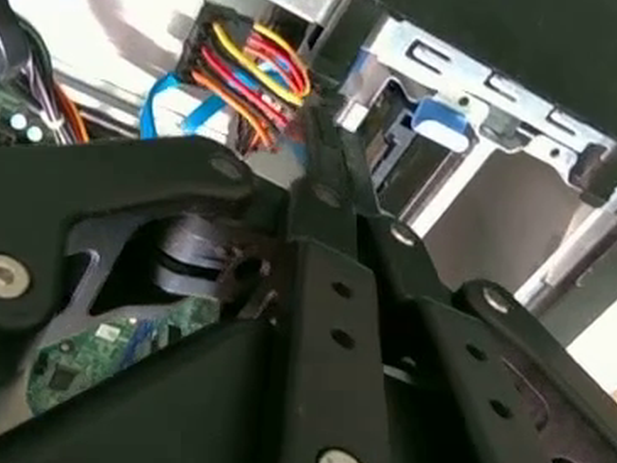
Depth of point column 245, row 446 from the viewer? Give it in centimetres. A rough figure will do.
Close to 7 centimetres.
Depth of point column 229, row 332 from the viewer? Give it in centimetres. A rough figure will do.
Close to 9 centimetres.
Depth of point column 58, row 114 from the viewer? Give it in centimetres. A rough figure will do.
Close to 27 centimetres.
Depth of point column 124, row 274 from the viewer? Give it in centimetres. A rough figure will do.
Close to 11 centimetres.
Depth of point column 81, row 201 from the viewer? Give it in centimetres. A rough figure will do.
Close to 9 centimetres.
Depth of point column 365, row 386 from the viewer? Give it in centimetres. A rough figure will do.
Close to 8 centimetres.
